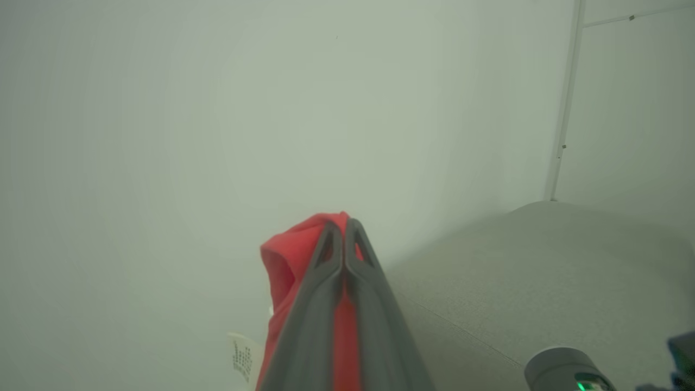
what is distance of pixel (621,116) to the camera
A) 1.97 m
B) 1.04 m
Answer: B)
I'm checking: pixel (439,301) further than 1 m from the camera?
A) No
B) Yes
Answer: A)
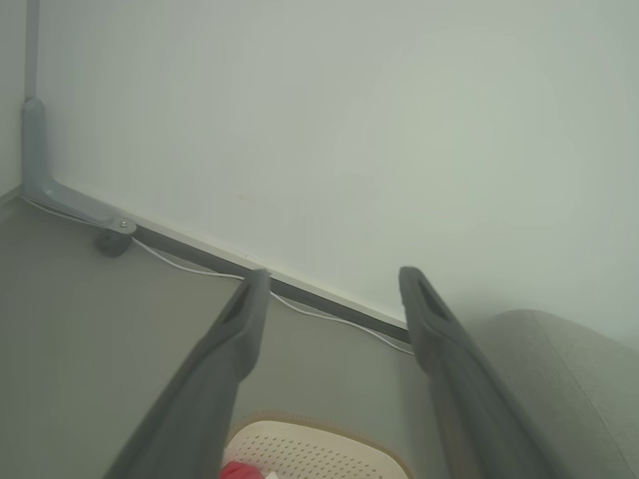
what is distance of pixel (580,115) to the camera
A) 0.27 m
B) 0.14 m
C) 0.07 m
D) 0.54 m
Answer: D)
I'm checking: pixel (72,133) further than 1.3 m from the camera?
A) Yes
B) No
Answer: B)
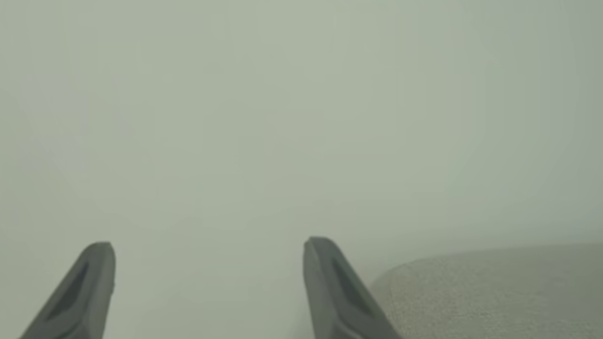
what is distance of pixel (269,218) to the camera
A) 1.19 m
B) 0.31 m
C) 0.60 m
D) 2.34 m
Answer: C)
I'm checking: pixel (545,248) further than 0.91 m from the camera?
A) Yes
B) No
Answer: B)
